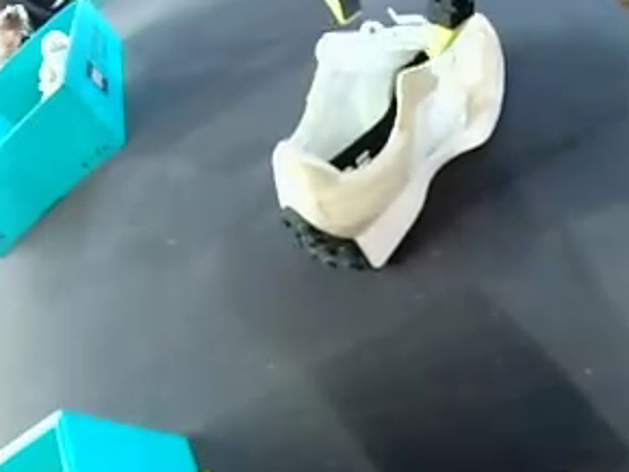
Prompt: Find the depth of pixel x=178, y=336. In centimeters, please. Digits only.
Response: 41.2

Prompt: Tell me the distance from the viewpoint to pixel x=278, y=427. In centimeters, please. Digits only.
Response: 33.7

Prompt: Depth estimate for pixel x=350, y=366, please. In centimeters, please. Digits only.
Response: 34.0

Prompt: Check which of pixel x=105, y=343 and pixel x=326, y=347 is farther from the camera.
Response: pixel x=105, y=343

